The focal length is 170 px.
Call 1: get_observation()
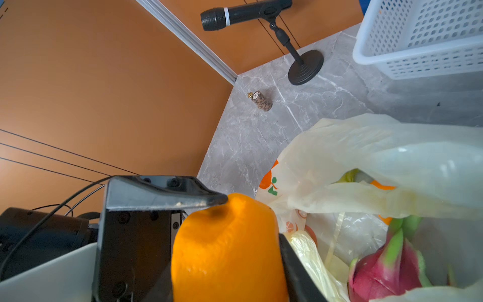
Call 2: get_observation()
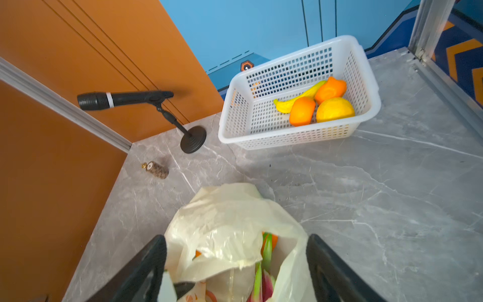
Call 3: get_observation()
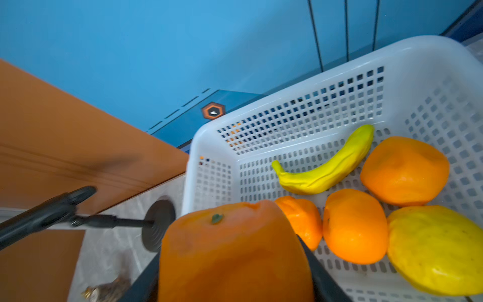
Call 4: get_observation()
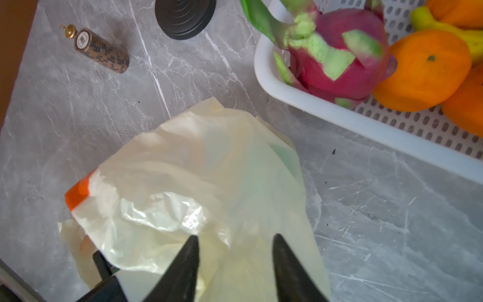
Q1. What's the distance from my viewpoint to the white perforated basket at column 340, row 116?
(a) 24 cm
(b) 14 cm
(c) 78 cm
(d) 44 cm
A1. (b)

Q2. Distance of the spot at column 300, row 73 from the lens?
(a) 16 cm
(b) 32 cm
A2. (a)

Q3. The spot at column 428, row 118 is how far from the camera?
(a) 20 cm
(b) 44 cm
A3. (a)

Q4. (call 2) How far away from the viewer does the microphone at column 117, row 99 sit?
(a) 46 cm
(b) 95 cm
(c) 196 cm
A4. (a)

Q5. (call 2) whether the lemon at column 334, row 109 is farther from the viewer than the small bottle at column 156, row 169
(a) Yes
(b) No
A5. (b)

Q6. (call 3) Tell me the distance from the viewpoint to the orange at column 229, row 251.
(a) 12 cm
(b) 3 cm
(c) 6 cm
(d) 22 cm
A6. (c)

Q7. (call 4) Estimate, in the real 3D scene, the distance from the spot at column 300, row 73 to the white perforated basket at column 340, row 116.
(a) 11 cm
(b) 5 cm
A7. (b)

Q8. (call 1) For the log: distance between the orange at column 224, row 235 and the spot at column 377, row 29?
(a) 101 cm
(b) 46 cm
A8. (b)

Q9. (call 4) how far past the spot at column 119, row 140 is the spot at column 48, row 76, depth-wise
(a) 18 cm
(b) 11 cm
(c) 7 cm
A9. (c)

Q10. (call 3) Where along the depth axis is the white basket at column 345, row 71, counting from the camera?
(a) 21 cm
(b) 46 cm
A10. (a)

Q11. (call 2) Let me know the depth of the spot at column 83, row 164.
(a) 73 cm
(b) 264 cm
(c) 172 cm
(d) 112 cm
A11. (a)

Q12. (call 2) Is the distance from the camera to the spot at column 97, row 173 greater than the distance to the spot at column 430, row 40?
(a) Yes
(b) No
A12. (a)

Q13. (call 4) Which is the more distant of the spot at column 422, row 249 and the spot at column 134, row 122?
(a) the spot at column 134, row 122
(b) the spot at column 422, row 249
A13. (a)

